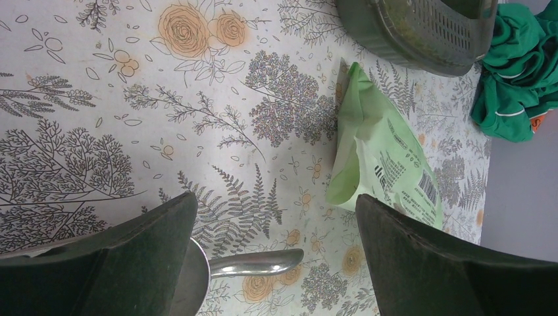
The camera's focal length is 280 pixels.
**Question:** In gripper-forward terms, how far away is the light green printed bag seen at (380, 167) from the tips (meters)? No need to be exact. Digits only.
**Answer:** 0.12

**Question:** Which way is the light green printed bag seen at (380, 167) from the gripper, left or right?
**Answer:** right

